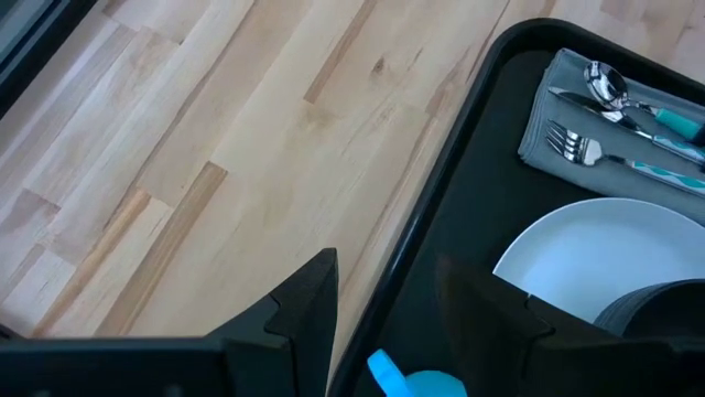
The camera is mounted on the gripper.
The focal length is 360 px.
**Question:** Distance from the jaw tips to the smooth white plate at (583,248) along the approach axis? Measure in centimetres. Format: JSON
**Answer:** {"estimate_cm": 19.8}

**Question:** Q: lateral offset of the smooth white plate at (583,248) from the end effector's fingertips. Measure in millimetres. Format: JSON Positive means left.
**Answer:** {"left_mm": -200}

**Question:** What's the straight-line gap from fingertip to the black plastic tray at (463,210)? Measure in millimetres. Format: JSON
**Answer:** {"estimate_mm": 243}

